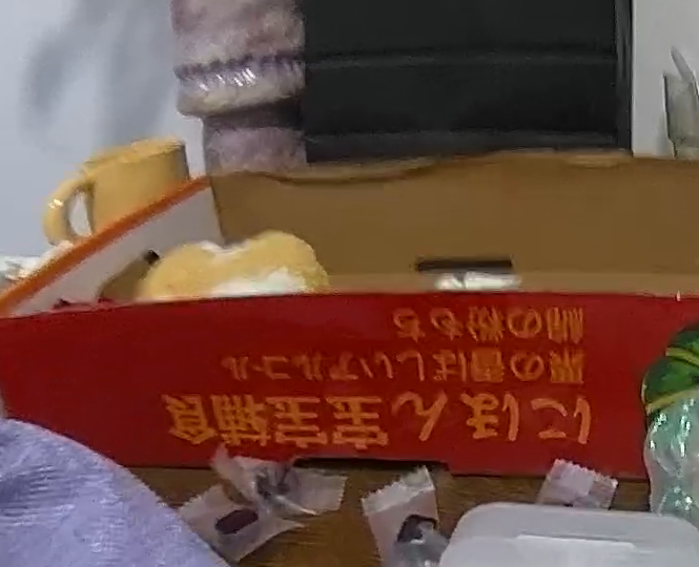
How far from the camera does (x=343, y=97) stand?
25.15 inches

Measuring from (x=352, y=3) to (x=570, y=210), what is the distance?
11.28 inches

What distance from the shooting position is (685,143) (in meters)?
0.58

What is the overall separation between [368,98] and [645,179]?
0.27 m

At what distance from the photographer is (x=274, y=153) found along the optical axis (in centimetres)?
71.0

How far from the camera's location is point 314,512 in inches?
10.08

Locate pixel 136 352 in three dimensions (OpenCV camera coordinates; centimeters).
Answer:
(-7.9, 2.2, 28.1)

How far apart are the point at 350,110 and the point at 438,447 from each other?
1.397 ft

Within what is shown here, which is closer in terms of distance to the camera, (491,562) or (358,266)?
(491,562)

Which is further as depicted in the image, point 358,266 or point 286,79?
point 286,79

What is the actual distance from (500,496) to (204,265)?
0.19m

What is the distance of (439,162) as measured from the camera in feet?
1.49

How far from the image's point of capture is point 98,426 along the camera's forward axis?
30.3 centimetres

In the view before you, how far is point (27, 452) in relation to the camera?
0.22 meters

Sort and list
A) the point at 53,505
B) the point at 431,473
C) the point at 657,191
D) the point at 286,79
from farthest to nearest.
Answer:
1. the point at 286,79
2. the point at 657,191
3. the point at 431,473
4. the point at 53,505

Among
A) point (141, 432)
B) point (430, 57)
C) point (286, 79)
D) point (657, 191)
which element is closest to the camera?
point (141, 432)

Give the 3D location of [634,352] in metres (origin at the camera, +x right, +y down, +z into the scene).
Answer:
(0.087, 0.020, 0.230)

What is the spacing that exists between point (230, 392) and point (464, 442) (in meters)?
0.09

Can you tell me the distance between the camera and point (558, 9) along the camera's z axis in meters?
0.54

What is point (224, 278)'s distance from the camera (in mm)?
344

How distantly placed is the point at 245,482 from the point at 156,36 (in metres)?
0.70

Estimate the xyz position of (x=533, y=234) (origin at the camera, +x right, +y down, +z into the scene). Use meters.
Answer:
(0.105, -0.030, 0.447)
